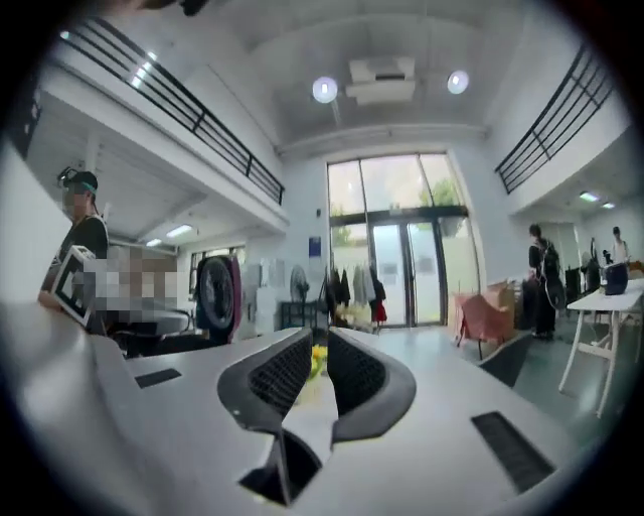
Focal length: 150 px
Tell me how far into the scene pixel 378,217 sits, measured from the camera.
3.42 m.
Distance from pixel 421,304 to pixel 403,281?
Looks like 0.65 m.
what depth is pixel 400,131 at
It's 2.99 m away.
What is the depth value of pixel 421,304?
2.86 m from the camera.
What is the range offset of pixel 342,229 behind pixel 407,307?
It's 0.69 m deeper.
Please estimate how far pixel 384,329 lies from pixel 407,307.
Straight line: 0.66 m.
Estimate the distance between the camera and pixel 403,281.
Roughly 3.06 m.
what depth is pixel 384,329 at
2.97 m.
